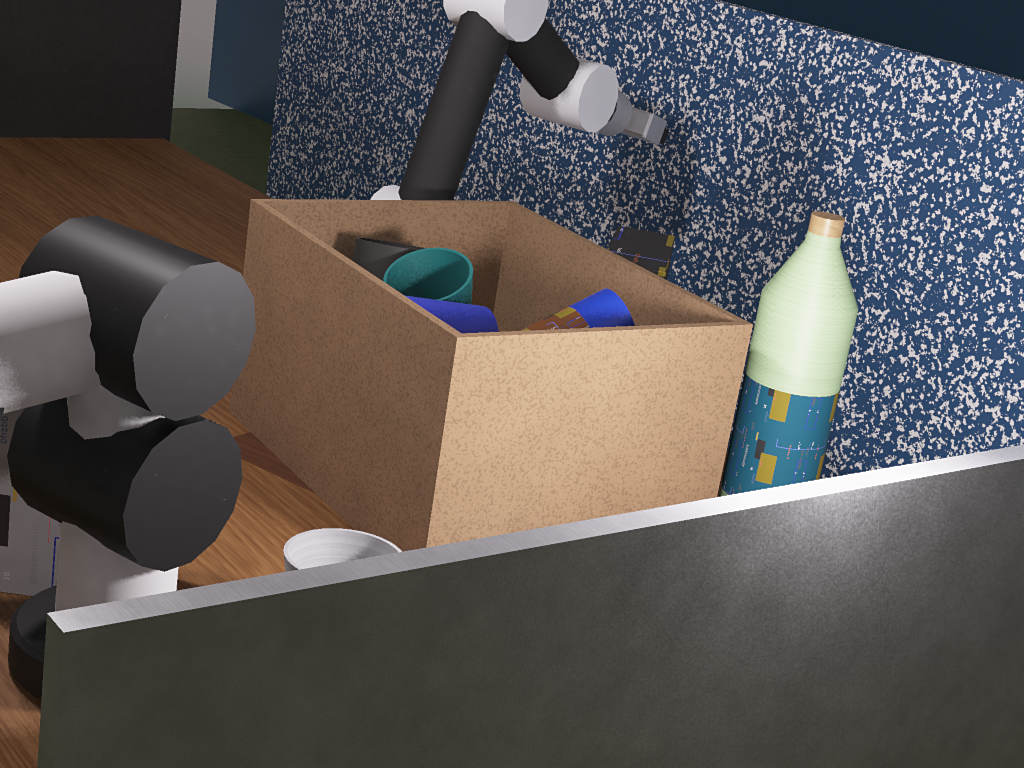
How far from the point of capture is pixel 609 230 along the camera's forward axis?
87.17 inches

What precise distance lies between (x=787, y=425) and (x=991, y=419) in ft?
1.221

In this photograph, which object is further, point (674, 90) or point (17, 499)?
point (674, 90)

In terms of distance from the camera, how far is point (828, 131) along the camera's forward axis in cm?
189.4

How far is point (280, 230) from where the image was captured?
1.524 metres

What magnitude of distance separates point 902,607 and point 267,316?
67.9 centimetres

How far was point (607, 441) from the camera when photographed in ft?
4.551

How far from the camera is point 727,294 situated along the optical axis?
2.046 meters

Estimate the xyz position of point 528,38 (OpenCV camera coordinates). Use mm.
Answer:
(18, -374, 1774)

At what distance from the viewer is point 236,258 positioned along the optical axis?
2.165m

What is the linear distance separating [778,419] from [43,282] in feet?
2.324

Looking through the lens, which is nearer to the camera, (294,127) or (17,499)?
(17,499)

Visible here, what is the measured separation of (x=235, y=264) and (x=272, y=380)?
0.616m

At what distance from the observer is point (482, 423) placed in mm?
1309

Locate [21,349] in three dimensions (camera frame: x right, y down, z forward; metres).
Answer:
(-0.300, -0.021, 1.004)

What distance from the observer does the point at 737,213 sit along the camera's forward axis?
202.1 centimetres

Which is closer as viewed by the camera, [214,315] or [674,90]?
[214,315]
